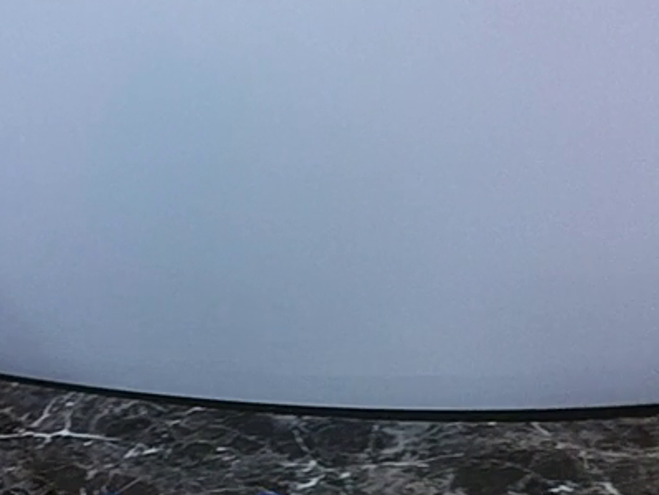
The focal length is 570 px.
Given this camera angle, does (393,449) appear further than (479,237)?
Yes

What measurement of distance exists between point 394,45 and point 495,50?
0.283 feet

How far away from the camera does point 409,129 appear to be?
0.497 metres

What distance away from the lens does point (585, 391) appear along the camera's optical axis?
1.867ft

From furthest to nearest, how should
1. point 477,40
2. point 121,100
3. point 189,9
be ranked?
point 121,100 → point 189,9 → point 477,40

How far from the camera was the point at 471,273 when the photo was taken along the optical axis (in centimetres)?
54.5

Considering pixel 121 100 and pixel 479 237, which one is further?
pixel 121 100

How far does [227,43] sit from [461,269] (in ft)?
1.020

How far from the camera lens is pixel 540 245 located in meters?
0.510

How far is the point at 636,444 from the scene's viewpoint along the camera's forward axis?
49.1 cm

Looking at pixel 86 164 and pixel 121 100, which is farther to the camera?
pixel 86 164

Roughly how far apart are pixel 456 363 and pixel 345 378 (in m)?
0.135

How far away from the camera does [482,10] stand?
42.8cm

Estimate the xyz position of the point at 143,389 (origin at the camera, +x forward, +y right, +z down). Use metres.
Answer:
(0.786, -0.272, 0.211)

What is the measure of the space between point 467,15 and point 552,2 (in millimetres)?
72

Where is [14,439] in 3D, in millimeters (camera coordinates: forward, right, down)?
(705, -455, 283)

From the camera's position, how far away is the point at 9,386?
83.9cm

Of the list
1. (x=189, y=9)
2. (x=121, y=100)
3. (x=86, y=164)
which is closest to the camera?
(x=189, y=9)

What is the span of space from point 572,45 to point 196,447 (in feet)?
1.918

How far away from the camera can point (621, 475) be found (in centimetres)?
46.5

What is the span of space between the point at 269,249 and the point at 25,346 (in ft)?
1.734

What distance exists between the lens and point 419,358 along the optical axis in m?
0.610

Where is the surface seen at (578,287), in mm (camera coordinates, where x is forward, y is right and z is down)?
(517, 243, 38)
